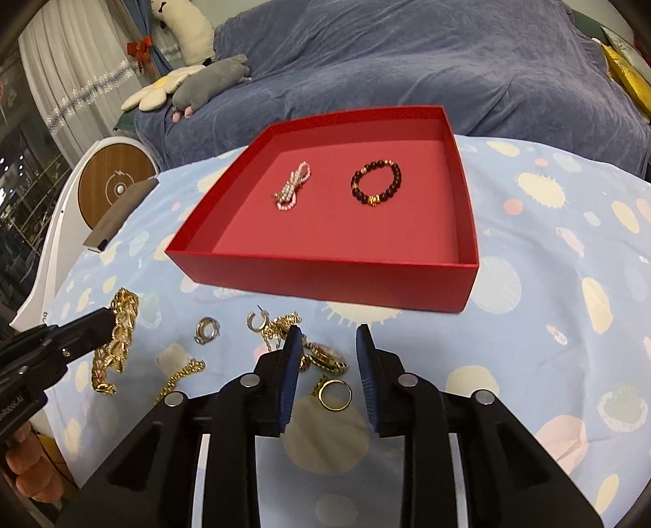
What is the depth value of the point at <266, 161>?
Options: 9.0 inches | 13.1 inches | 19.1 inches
13.1 inches
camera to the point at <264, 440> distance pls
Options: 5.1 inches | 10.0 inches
5.1 inches
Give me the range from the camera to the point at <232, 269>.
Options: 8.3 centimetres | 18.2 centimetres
18.2 centimetres
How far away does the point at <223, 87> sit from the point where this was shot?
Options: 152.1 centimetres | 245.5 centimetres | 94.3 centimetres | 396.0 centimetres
94.3 centimetres
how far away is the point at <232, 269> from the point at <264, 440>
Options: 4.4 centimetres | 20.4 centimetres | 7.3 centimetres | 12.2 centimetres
12.2 centimetres
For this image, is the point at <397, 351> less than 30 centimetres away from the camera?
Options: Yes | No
Yes
